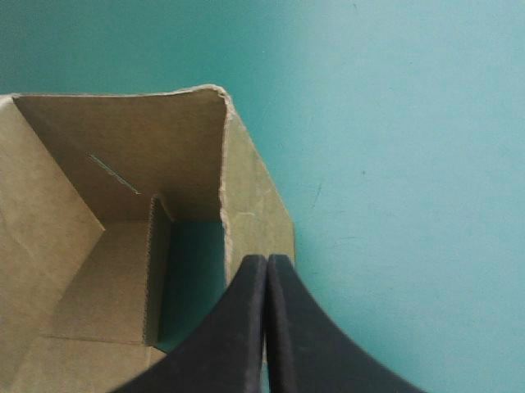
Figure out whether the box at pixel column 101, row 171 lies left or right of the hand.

Left, no doubt.

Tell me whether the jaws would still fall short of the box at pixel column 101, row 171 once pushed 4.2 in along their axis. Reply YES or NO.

YES

